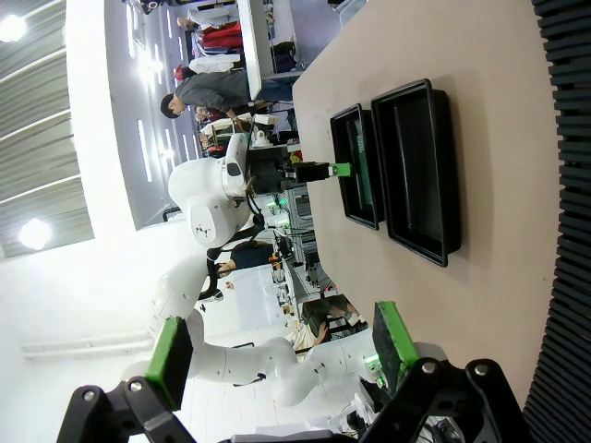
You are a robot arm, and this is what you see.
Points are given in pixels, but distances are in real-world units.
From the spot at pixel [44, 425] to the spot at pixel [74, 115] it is 417.9 centimeters.
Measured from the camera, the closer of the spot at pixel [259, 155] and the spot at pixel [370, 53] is the spot at pixel [370, 53].
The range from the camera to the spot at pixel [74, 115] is 360.0 centimeters.
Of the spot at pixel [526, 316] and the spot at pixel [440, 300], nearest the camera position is the spot at pixel [526, 316].
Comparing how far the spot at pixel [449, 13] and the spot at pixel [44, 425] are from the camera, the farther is the spot at pixel [44, 425].
